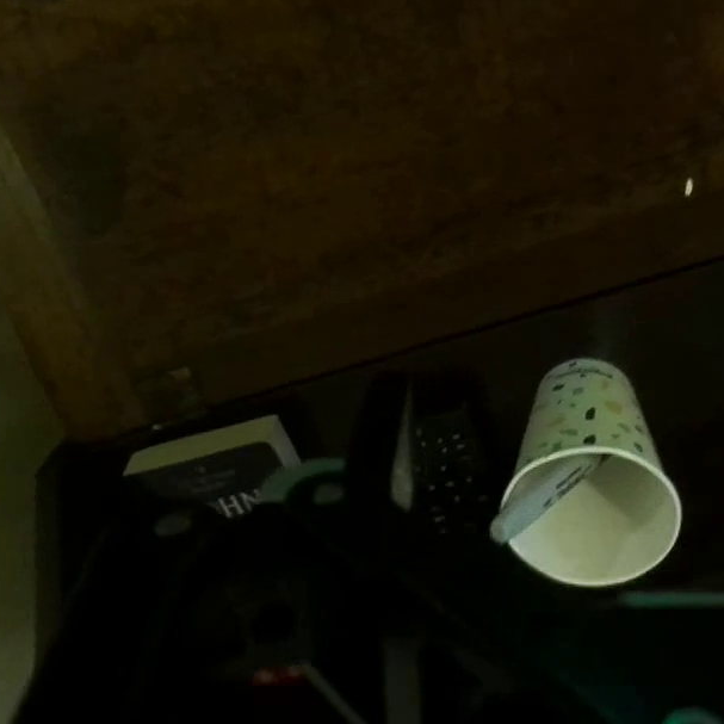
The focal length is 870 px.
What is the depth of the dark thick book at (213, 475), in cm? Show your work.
Actual size ≈ 9.5 cm
Edge pixels: (154, 491), (295, 455)
Apparent size = √((295 − 154)² + (491 − 455)²) = 146 px
Distance = focal length × actual size ÷ apparent size = 870 × 9.5 ÷ 146 = 56.6 cm
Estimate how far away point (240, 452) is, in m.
0.538
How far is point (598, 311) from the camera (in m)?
0.509
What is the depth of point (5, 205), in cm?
52.0
